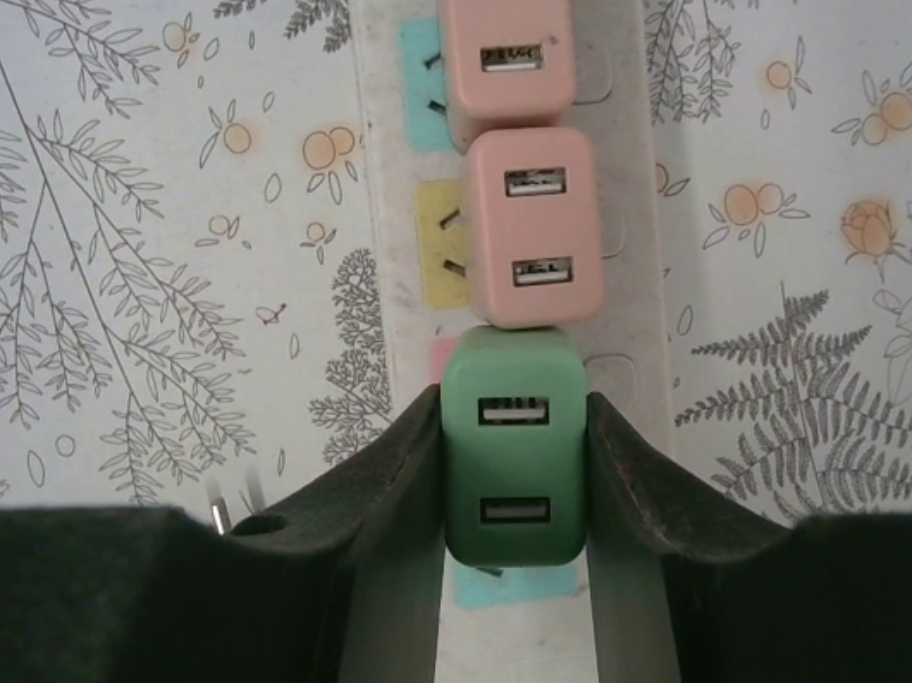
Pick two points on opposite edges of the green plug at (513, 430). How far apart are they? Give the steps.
Actual span ≈ 4.3 cm
Endpoints: (513, 331), (513, 566)
Apparent span = 566 − 331 = 235 px
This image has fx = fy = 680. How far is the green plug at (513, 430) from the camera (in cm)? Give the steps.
Depth = focal length × actual span / apparent span = 680 × 4.3 / 235 = 12.4 cm
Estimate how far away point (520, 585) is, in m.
0.186
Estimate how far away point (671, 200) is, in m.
0.216
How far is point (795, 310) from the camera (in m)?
0.222
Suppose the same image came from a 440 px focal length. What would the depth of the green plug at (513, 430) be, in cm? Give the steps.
Depth = focal length × actual span / apparent span = 440 × 4.3 / 235 = 8.1 cm
